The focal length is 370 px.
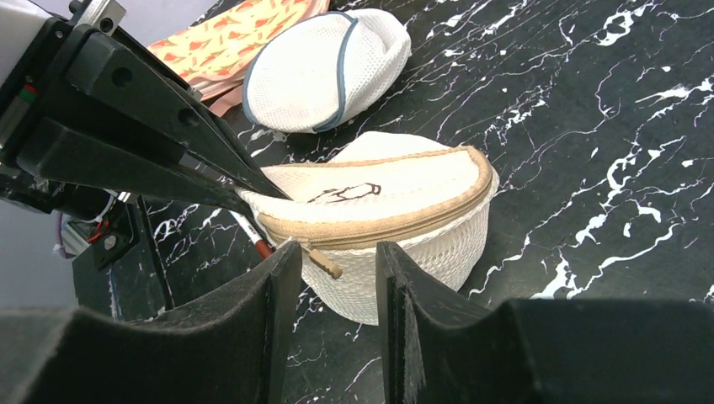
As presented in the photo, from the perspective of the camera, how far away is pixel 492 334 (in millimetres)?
40

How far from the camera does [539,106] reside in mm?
330

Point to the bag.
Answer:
(405, 189)

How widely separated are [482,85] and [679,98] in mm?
156

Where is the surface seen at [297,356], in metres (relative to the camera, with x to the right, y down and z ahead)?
(-0.053, 0.134, 0.322)

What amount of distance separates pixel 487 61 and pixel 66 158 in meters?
0.36

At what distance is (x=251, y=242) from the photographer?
15.52 inches

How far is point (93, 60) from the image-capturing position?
133 millimetres

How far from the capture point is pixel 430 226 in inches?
6.43

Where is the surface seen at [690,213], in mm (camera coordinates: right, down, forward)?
(234, 5, 254)

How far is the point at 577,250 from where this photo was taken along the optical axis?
0.892ft

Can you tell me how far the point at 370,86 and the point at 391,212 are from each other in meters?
0.24

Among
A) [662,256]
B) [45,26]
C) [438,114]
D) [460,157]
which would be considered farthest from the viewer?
[438,114]

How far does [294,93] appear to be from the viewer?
16.13 inches

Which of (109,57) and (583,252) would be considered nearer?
(109,57)

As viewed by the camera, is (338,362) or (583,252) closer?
(583,252)

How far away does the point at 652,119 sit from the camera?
0.948 ft

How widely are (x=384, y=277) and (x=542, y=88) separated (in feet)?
0.99
